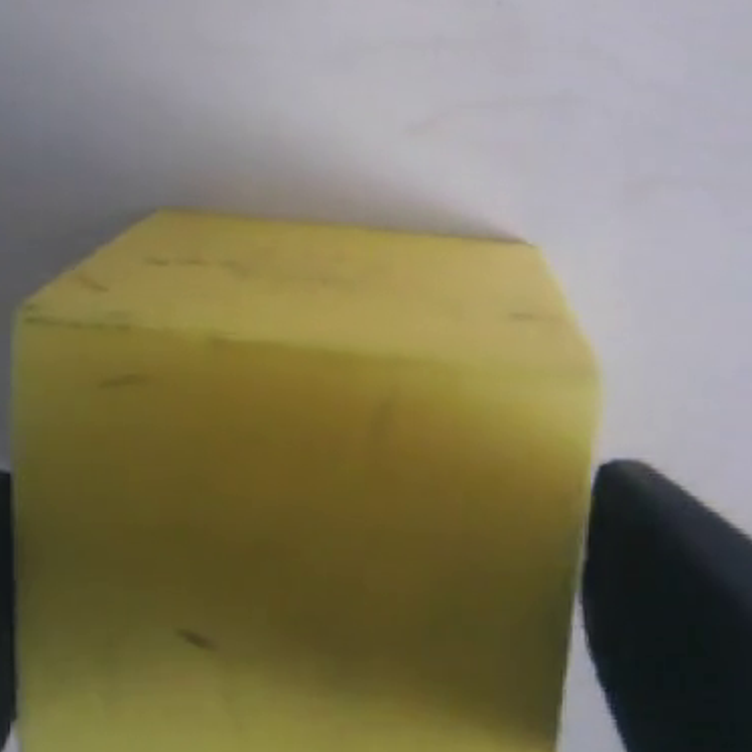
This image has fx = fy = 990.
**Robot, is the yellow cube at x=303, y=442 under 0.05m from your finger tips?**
Yes.

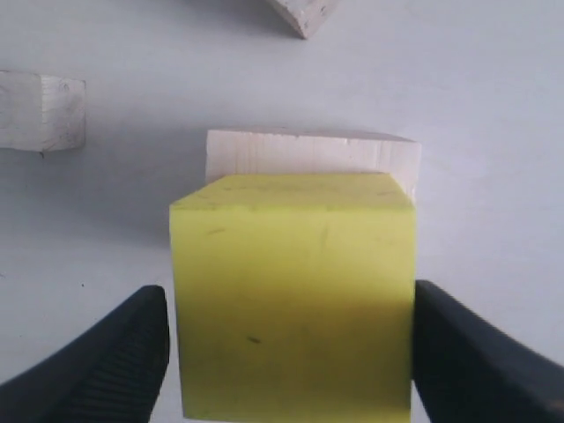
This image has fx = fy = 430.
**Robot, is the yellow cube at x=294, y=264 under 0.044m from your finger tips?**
Yes.

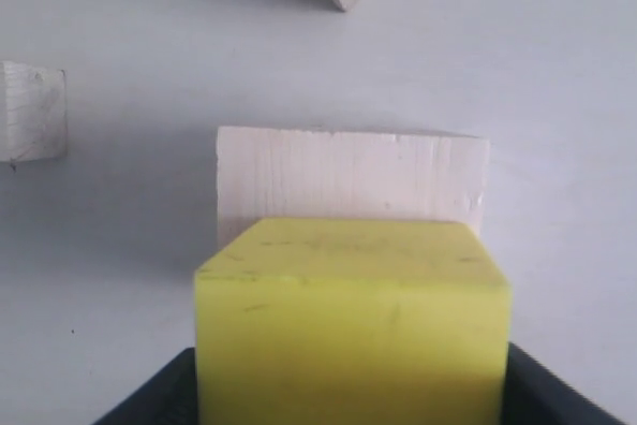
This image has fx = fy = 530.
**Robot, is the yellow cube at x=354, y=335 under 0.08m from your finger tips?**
Yes.

